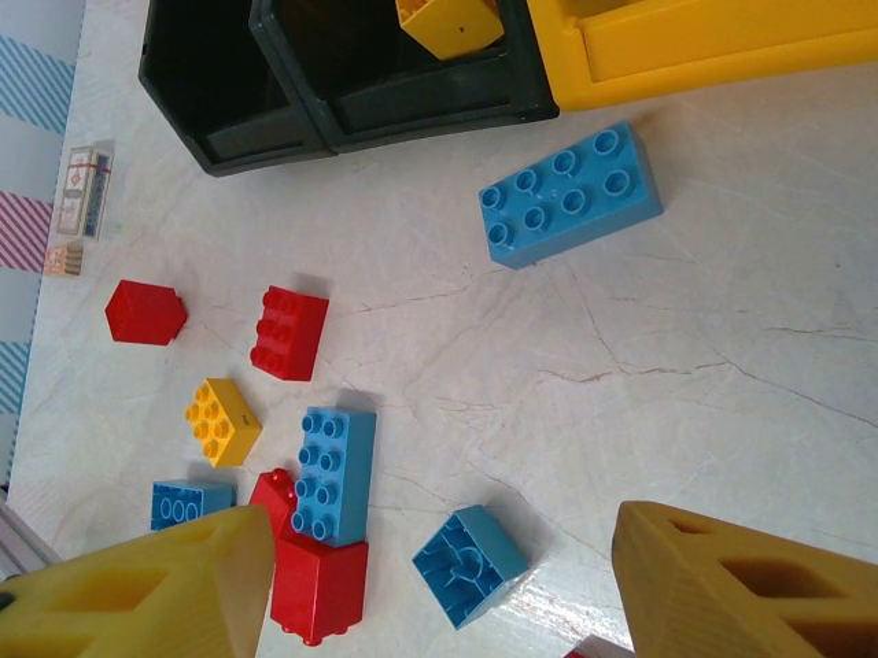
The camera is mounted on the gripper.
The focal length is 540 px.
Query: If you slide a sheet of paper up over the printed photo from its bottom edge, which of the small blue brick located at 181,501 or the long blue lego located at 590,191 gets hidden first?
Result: the small blue brick
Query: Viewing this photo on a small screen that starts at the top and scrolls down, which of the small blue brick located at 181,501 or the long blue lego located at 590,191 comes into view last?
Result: the small blue brick
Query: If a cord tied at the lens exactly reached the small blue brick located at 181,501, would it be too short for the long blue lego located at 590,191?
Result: no
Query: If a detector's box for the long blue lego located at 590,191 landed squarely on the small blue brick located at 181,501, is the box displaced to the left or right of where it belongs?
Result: left
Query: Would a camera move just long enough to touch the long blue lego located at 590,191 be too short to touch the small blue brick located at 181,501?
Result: yes
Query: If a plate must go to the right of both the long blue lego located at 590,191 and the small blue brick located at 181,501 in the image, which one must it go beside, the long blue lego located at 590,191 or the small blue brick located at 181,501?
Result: the long blue lego
